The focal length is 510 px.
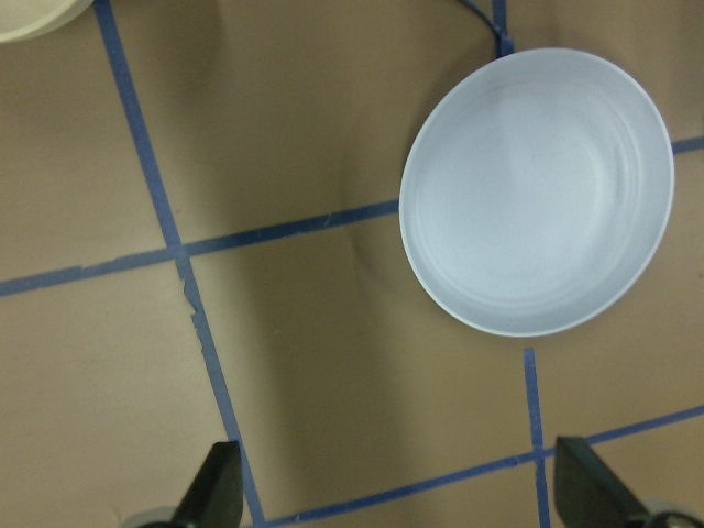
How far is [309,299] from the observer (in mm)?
371

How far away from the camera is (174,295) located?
355 millimetres

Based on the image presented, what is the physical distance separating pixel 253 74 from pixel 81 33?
0.103 m

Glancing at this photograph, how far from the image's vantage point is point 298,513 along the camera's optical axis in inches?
16.43

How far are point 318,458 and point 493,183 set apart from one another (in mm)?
252

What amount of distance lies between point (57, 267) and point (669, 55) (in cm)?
45.1

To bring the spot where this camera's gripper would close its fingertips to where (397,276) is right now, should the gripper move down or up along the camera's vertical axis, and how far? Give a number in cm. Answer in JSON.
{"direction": "up", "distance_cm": 5.0}

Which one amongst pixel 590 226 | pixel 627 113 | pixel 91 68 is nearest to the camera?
pixel 91 68

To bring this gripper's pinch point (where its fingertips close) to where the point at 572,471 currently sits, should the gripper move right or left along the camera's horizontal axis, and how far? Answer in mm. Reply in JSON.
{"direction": "right", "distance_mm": 44}

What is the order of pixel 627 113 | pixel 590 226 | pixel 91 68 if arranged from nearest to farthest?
pixel 91 68
pixel 627 113
pixel 590 226

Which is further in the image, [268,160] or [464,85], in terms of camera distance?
[268,160]

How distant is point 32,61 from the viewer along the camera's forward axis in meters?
0.305

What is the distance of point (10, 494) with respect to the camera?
0.377m

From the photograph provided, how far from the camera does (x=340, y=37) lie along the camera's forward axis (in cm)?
32.7

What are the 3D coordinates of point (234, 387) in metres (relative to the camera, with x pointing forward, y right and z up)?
(0.380, -0.089, -0.091)

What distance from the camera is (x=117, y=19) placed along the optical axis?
305 mm

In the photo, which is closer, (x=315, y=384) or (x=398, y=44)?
(x=398, y=44)

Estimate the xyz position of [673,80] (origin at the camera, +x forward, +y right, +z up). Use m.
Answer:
(0.371, 0.233, 0.135)

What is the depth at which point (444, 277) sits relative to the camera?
37.2 cm

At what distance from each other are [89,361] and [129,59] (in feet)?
0.671

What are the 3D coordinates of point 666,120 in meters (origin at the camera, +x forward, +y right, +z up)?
(0.378, 0.231, 0.108)

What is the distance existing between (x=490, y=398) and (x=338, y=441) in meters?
0.128

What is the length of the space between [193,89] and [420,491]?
1.169 feet

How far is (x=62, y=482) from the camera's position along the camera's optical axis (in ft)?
1.247

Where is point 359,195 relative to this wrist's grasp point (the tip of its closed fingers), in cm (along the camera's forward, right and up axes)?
(19.6, -0.9, 10.7)

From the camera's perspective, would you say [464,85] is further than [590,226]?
No

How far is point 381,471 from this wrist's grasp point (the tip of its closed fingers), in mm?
281
